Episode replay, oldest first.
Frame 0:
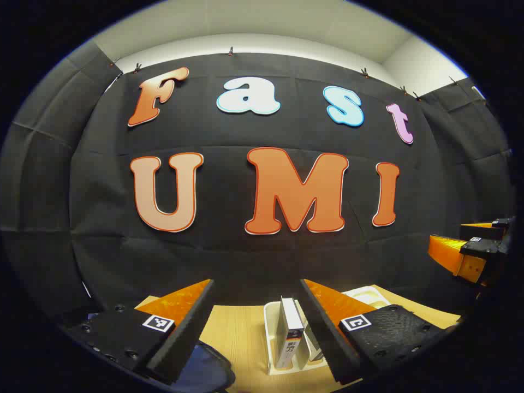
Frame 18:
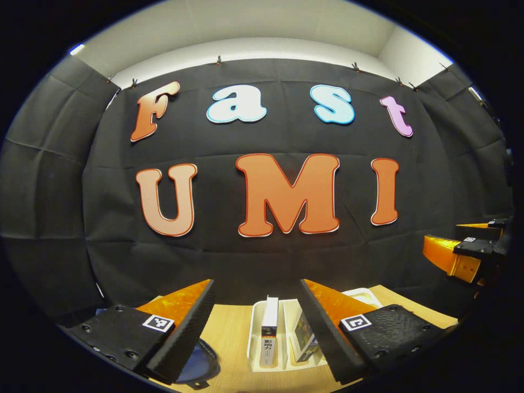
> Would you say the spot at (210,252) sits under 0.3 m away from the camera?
no
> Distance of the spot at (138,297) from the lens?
0.570 m
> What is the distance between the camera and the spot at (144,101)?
0.632 m
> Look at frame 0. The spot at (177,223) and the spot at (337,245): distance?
0.605 m
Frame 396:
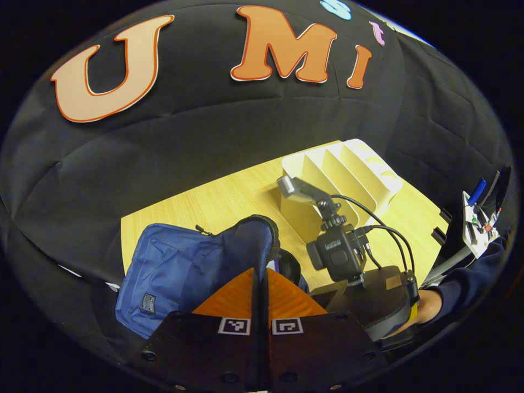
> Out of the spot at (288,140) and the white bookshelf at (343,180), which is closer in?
the white bookshelf at (343,180)
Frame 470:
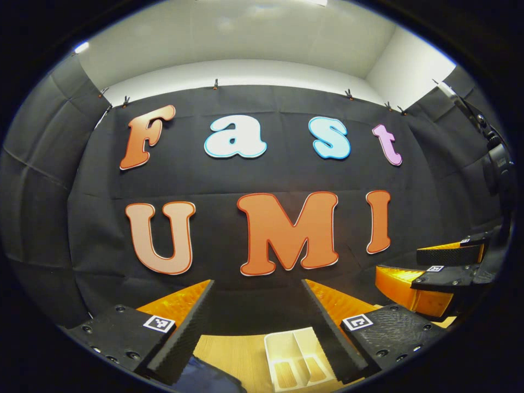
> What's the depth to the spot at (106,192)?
0.533 m
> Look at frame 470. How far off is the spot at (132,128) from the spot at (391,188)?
1.324 m
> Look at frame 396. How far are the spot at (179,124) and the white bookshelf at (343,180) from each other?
0.458 m
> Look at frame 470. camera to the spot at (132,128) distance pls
0.631 m
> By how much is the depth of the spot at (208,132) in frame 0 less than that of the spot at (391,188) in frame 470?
0.130 m
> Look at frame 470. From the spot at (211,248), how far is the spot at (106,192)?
0.551 m
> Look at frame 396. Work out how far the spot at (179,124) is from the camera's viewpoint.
0.369 m
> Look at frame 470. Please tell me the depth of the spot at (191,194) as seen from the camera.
0.583 m
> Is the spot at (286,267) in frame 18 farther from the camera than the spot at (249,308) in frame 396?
yes
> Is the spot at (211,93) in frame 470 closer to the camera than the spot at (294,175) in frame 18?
no
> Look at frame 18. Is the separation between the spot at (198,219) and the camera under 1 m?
yes
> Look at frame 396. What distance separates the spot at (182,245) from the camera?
0.319 m
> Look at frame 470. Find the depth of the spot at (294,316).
0.526 m
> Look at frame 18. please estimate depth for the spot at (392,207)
0.618 m
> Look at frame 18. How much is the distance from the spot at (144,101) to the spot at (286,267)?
1.144 m
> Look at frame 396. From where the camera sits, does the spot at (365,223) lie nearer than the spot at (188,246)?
no
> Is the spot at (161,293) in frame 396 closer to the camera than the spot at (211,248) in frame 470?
yes
